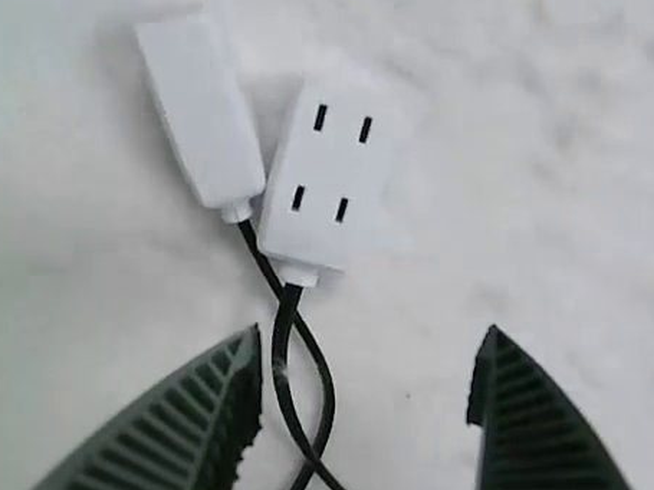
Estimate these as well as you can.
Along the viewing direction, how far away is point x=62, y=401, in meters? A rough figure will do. Approx. 0.22 meters.
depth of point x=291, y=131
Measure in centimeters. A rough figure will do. Approx. 18 centimeters.
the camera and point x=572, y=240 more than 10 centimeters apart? Yes.
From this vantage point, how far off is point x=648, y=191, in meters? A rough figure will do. Approx. 0.19 meters.
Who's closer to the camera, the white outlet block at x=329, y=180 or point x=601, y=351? The white outlet block at x=329, y=180.
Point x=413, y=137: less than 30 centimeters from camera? Yes.
